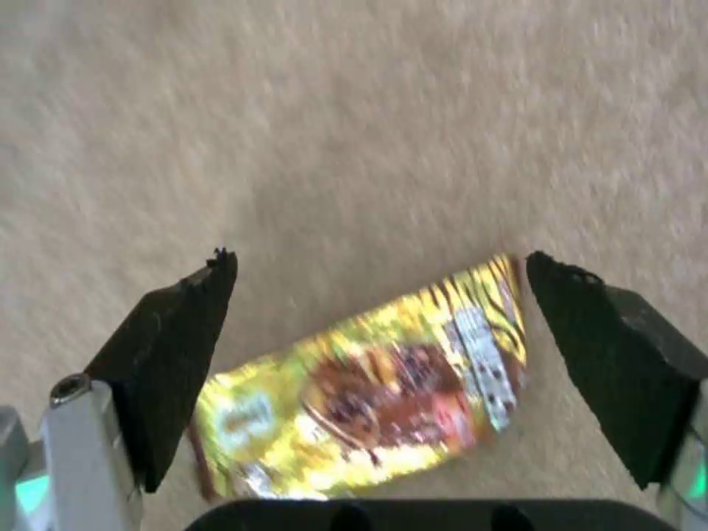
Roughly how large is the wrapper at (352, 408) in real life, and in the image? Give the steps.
Actual span ≈ 19.0 cm
Endpoints: (201, 473), (524, 336)
Apparent span = √((524 - 201)² + (473 - 336)²) = 351 px
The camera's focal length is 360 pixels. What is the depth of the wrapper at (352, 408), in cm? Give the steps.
Depth = focal length · actual span / apparent span = 360 · 19.0 / 351 = 19.5 cm
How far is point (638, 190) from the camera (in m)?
0.222
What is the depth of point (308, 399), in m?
0.205
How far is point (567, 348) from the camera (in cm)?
10.4
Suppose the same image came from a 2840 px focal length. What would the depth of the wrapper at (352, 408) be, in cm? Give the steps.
Depth = focal length · actual span / apparent span = 2840 · 19.0 / 351 = 153.7 cm
